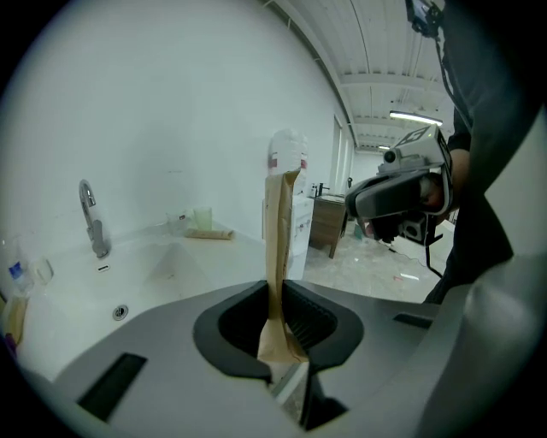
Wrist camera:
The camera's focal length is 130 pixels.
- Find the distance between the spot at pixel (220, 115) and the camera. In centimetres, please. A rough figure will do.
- 54 centimetres
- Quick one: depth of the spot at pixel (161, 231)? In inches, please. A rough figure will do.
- 17 inches
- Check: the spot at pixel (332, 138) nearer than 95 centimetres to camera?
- no
